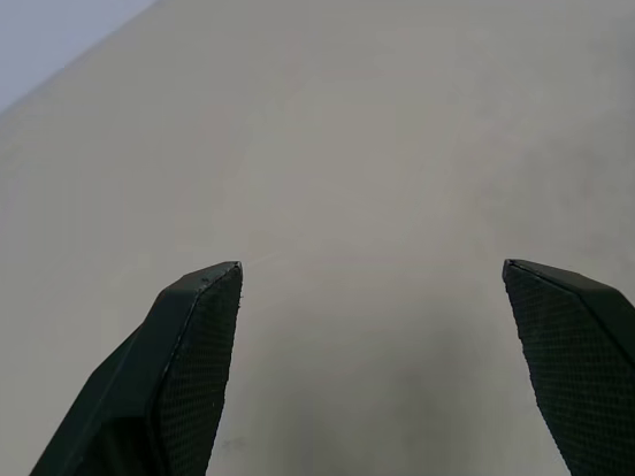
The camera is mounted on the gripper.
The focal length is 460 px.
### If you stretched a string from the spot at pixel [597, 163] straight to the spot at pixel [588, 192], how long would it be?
15 mm

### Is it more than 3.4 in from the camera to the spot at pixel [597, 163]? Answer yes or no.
yes

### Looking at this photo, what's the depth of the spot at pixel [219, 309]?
It's roughly 86 mm from the lens.

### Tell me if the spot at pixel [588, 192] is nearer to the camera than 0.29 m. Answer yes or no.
yes

